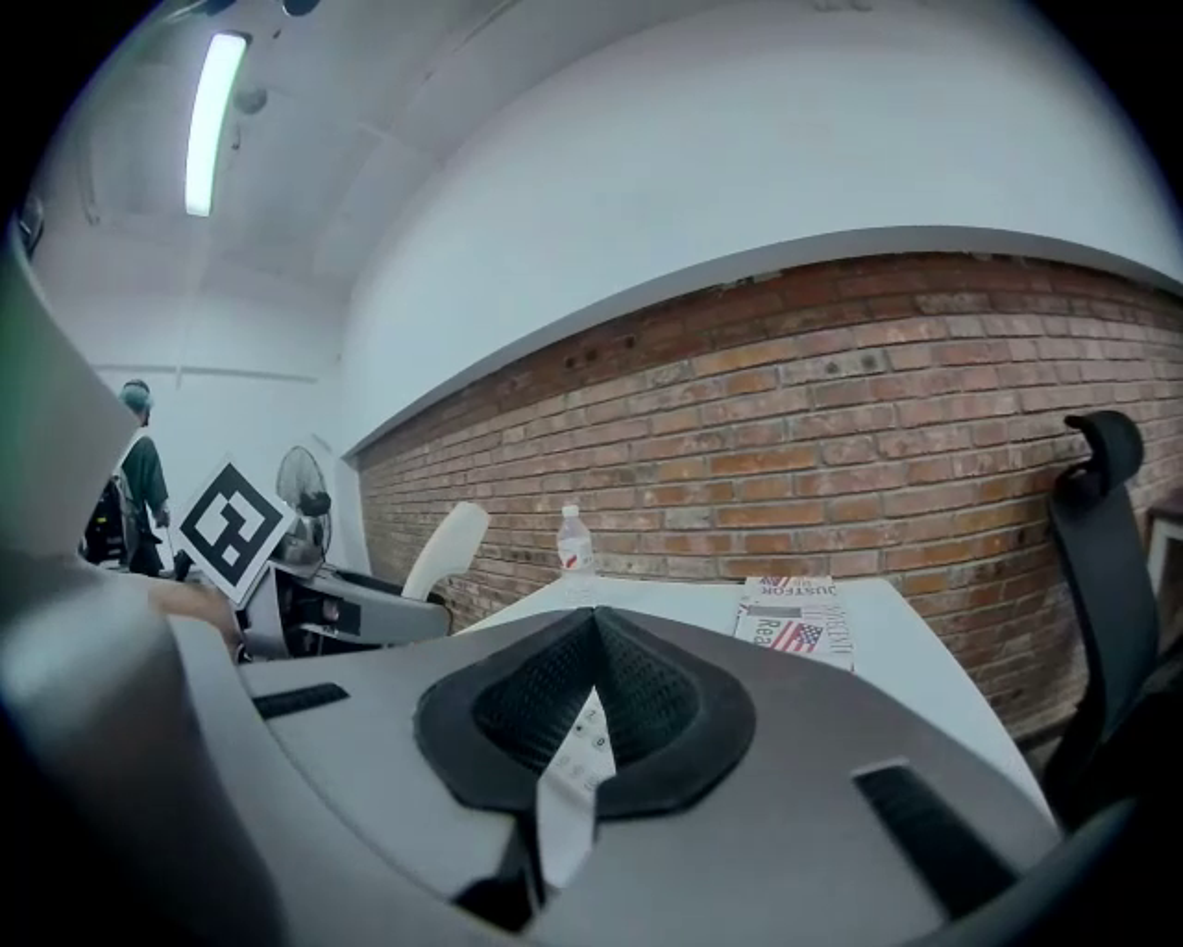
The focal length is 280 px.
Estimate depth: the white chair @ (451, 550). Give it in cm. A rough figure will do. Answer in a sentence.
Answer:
The distance from the camera to the white chair @ (451, 550) is 19 cm.
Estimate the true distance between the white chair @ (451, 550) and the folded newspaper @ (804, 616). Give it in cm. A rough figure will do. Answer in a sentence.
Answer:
Measured point to point, the white chair @ (451, 550) and the folded newspaper @ (804, 616) are 48 cm apart.
